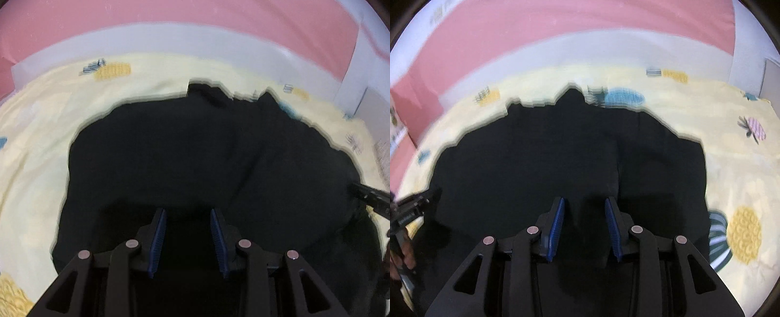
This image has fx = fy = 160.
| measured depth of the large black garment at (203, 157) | 17.2cm |
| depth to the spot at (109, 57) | 43.8cm |
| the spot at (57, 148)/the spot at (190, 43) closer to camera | the spot at (57, 148) |
